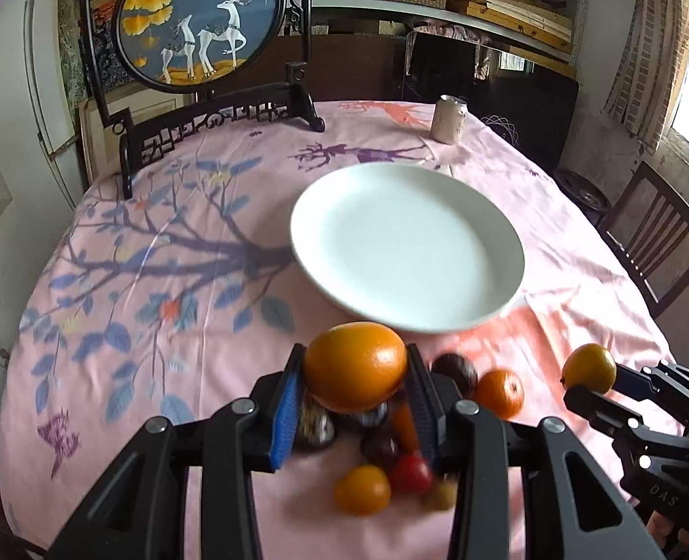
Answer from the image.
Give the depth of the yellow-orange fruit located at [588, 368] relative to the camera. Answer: Approximately 134 millimetres
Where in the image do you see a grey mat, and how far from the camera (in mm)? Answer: Not in view
